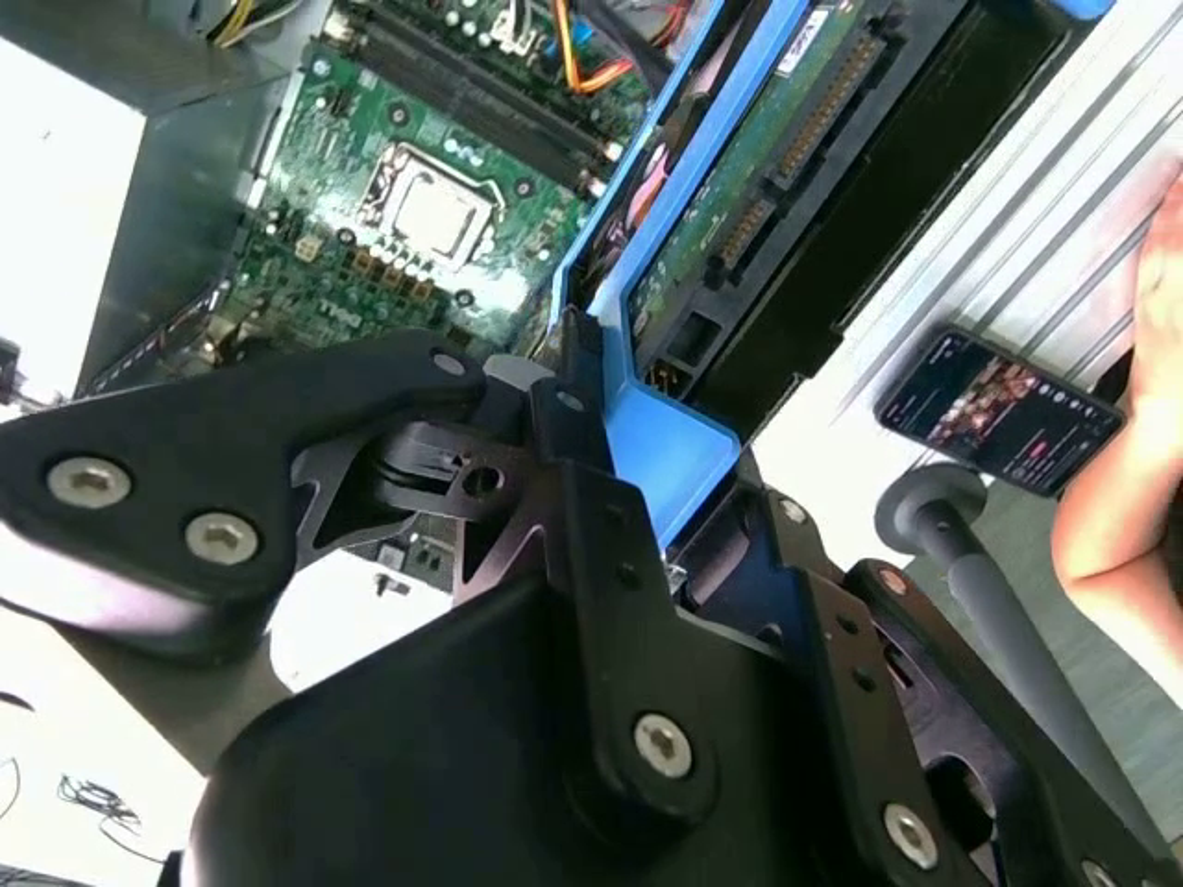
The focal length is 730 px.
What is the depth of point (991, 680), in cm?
10.5
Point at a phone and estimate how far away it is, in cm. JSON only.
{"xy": [971, 401], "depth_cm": 48.0}
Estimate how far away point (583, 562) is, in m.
0.080
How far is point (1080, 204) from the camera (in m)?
0.426
